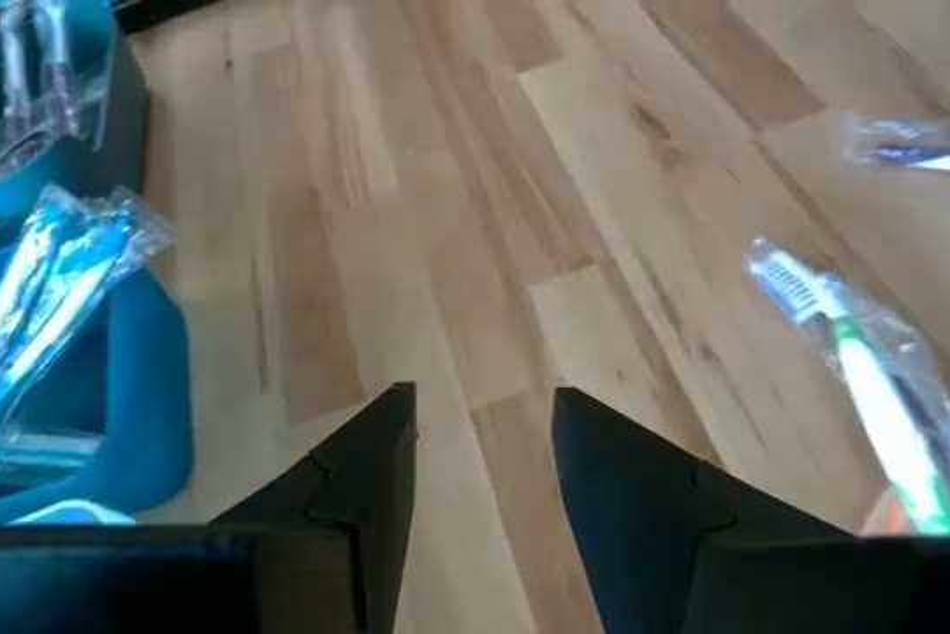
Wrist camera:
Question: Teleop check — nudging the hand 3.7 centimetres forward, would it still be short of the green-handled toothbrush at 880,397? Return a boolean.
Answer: true

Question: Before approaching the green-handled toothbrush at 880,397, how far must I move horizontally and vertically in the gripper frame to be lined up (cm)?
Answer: 14.8 right, 3.8 down

